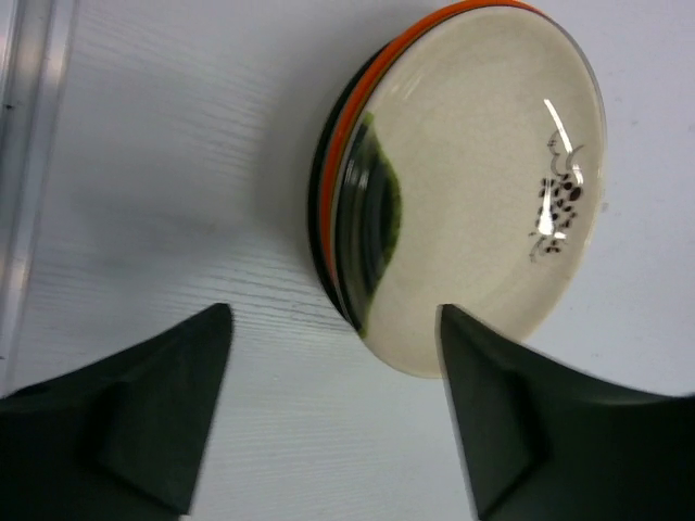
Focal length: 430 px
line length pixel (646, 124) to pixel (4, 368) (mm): 371
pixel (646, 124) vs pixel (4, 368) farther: pixel (646, 124)
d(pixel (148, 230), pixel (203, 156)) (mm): 35
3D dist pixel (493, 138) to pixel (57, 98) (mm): 169
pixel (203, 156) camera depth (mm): 163
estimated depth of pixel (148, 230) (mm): 162
